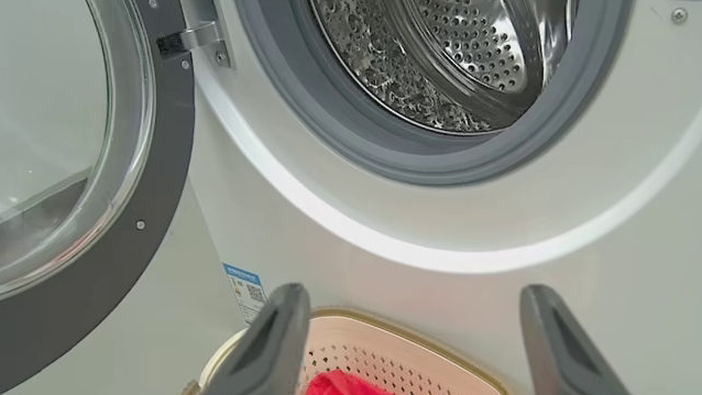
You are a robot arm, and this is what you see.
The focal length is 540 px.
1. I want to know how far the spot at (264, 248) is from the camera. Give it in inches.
23.9
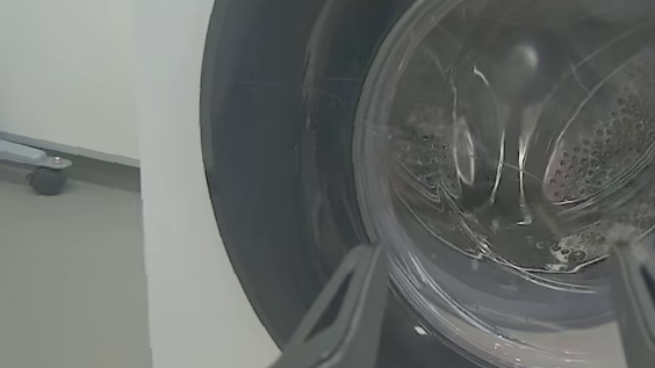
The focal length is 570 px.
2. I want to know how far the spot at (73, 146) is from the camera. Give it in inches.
45.9
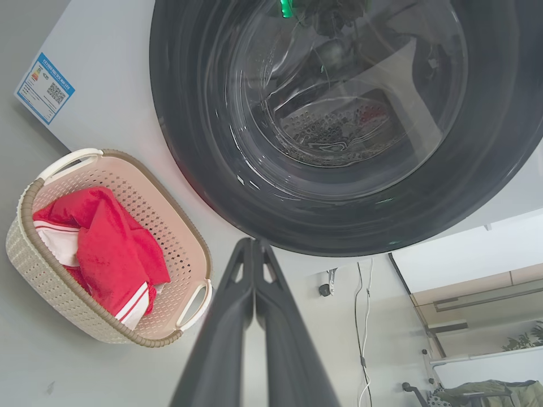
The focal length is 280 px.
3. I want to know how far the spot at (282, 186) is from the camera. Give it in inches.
16.5
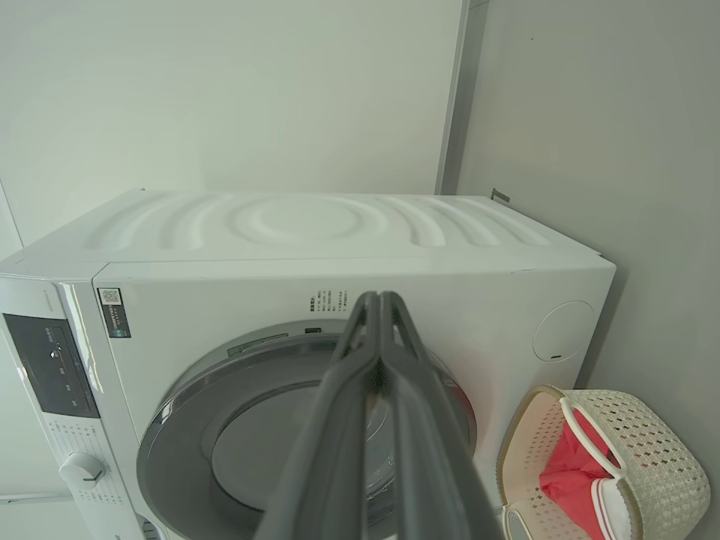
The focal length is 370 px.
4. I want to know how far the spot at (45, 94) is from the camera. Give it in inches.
32.8
